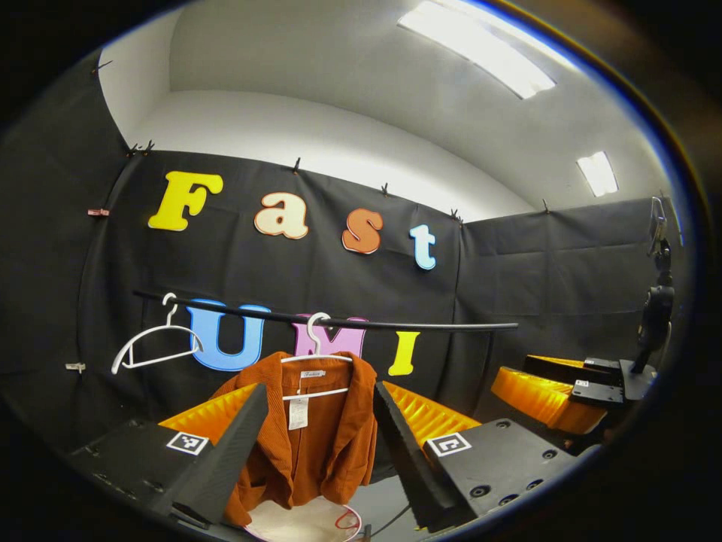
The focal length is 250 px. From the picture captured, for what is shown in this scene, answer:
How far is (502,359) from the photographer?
2.853ft

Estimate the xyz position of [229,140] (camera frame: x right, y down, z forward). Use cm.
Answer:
(-78.7, -95.9, 114.7)

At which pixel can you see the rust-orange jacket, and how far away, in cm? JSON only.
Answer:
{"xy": [307, 437], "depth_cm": 41.6}

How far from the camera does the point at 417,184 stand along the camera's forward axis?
1705mm

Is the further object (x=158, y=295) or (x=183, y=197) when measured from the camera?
(x=183, y=197)

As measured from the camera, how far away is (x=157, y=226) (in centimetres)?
70.2

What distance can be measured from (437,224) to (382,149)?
0.894 meters

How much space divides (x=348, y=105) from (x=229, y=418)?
242.3cm

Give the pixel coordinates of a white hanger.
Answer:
[316,354]

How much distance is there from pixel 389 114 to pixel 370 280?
184.4cm

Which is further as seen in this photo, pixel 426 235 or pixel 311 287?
pixel 426 235

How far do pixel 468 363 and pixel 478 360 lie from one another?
2.50 inches

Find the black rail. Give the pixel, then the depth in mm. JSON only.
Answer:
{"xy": [368, 324], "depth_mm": 438}

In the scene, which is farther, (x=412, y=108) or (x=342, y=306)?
(x=412, y=108)

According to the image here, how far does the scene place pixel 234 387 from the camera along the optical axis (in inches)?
12.20

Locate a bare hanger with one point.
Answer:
[153, 342]

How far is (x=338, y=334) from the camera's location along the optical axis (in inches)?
38.47

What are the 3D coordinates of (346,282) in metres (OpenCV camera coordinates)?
(-0.064, 0.058, 1.053)

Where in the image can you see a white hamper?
(304, 521)

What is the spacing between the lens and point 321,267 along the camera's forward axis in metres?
1.011

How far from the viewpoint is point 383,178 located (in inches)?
62.45

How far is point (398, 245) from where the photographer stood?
1209 millimetres
